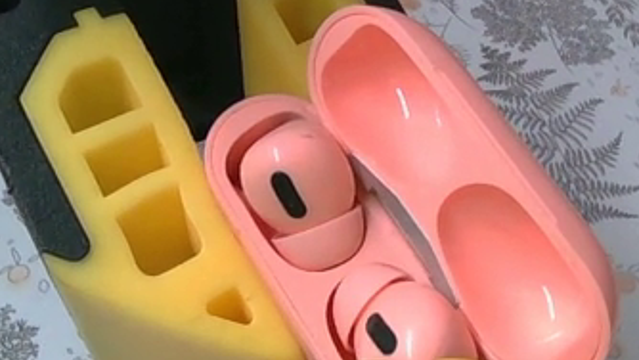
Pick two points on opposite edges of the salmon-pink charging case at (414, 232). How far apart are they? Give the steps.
Actual size ≈ 3.9 cm
Edges: (293, 327), (525, 146)
Apparent size = √((525 - 293)² + (327 - 146)²) = 294 px
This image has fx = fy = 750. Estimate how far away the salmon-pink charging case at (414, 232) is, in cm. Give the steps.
Depth = focal length · actual size / apparent size = 750 · 3.9 / 294 = 9.9 cm
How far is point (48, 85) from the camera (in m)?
0.108
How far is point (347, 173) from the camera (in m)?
0.104
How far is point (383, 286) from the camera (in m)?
0.100
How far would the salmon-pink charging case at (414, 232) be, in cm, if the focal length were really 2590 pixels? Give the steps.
Depth = focal length · actual size / apparent size = 2590 · 3.9 / 294 = 34.4 cm
